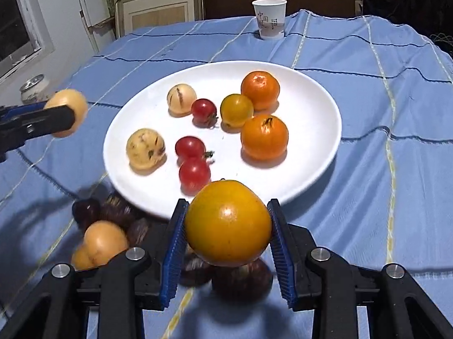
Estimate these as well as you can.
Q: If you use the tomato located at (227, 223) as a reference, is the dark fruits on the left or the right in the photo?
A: Left
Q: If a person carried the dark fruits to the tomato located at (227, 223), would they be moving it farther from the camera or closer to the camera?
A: Closer
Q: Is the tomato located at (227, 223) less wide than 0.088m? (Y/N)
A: Y
